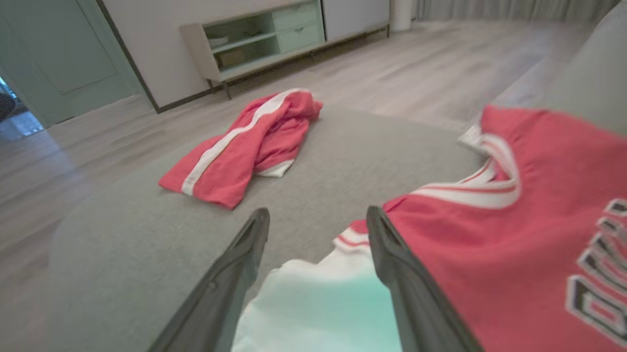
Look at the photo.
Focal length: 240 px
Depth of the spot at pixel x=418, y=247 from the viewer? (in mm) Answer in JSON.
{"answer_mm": 137}
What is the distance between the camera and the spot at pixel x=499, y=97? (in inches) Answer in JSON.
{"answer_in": 45.2}
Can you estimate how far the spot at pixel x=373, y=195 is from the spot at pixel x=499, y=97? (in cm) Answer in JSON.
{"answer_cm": 134.9}
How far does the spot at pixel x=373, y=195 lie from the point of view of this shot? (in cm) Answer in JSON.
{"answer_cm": 22.1}
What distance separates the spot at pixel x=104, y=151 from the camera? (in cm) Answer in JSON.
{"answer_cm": 147.2}
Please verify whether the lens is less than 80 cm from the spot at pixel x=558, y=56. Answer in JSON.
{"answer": false}
